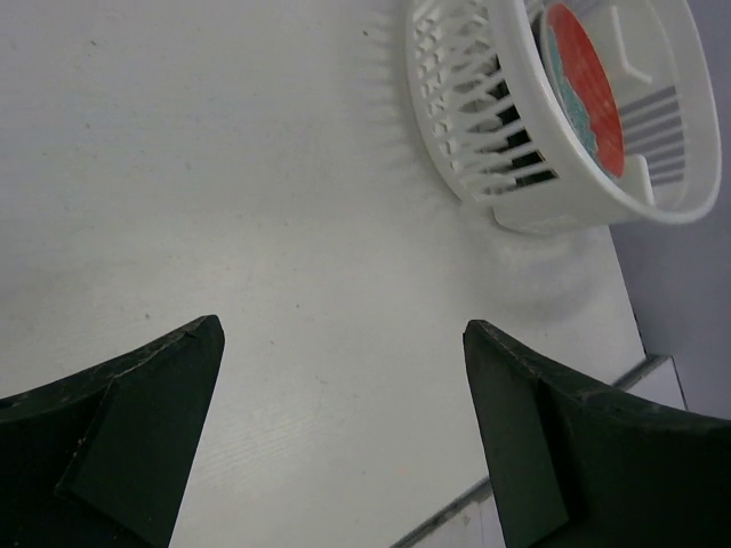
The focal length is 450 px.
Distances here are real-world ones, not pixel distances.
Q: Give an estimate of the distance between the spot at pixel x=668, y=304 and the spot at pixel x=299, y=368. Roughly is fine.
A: 63 centimetres
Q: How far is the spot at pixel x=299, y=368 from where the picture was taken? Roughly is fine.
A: 36 centimetres
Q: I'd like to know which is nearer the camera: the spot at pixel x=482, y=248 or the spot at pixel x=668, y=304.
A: the spot at pixel x=482, y=248
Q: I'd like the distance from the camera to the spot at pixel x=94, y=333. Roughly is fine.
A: 29 centimetres
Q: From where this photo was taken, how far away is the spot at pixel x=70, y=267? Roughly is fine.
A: 29 centimetres
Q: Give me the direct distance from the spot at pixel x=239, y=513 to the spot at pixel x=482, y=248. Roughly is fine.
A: 36 centimetres
